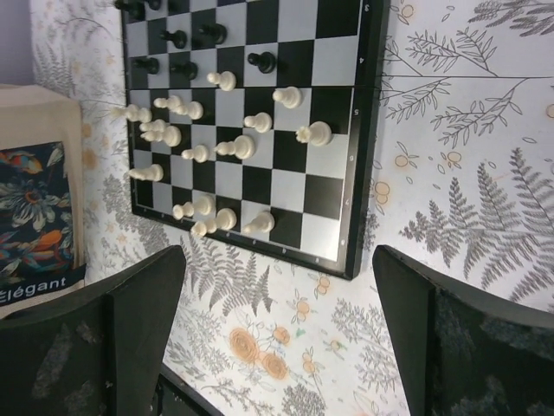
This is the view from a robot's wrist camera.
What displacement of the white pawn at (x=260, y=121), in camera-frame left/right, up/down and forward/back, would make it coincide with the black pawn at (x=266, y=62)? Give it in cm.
Right: 0.4 cm; up: 4.2 cm; back: 1.0 cm
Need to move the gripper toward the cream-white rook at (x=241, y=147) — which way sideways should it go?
Left
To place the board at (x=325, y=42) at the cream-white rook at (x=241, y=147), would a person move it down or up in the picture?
Down
